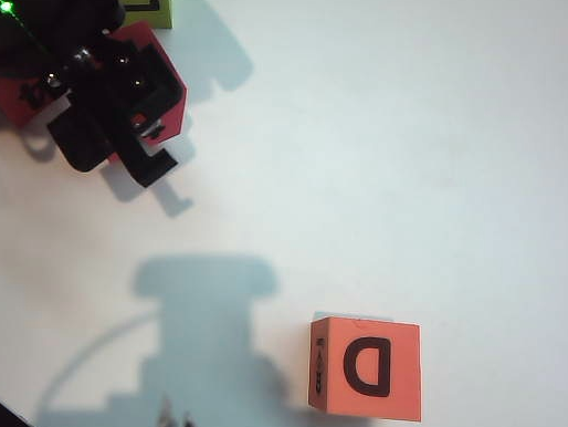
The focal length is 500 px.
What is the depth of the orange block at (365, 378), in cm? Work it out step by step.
Real size ≈ 5.0 cm
Edge pixels: (362, 415), (370, 320)
Apparent size = √((370 − 362)² + (415 − 320)²) = 95 px
Depth = focal length × real size / apparent size = 500 × 5.0 / 95 = 26.3 cm
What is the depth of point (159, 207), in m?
0.341
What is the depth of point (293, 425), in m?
0.312
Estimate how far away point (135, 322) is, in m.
0.323
